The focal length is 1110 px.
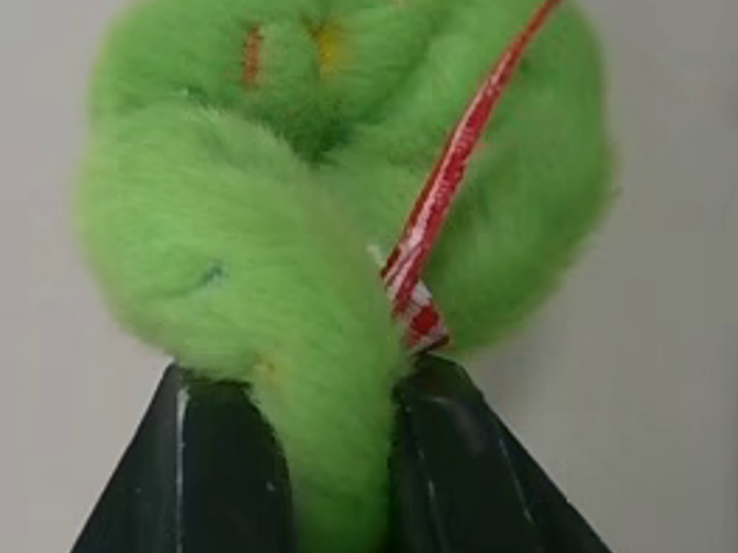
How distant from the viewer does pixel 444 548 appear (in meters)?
0.07

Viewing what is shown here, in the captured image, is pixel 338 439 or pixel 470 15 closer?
pixel 338 439

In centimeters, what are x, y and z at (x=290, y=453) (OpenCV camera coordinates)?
(-0.6, 1.2, 7.5)

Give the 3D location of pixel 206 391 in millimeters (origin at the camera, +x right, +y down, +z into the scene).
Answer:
(-12, 8, 78)

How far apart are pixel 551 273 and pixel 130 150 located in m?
0.04

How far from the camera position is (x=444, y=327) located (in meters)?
0.10

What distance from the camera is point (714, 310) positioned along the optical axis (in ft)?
0.44

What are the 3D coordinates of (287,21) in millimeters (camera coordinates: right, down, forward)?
(-8, -23, 101)

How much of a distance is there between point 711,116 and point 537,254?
0.04 m

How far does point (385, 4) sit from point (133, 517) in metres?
0.06

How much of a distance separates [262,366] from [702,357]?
0.07m

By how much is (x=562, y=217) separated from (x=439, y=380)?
0.094 feet

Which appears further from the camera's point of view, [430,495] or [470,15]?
[470,15]

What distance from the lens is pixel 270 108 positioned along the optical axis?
0.10 m

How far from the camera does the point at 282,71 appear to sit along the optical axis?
0.327 ft

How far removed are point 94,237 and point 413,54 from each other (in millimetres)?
36

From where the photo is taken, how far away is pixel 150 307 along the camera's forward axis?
0.271 feet

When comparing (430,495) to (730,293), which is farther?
(730,293)

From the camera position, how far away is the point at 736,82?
0.452ft

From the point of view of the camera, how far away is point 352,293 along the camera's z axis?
8.4cm

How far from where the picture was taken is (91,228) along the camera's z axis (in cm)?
8.7
